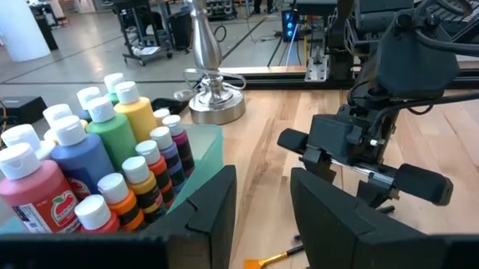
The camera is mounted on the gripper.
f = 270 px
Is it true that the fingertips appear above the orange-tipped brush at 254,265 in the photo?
Yes.
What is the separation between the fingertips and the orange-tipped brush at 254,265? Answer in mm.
I'd put it at 223 mm.
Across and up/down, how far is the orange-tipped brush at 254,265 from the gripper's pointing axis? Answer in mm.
Shift 6 mm to the right and 182 mm down.
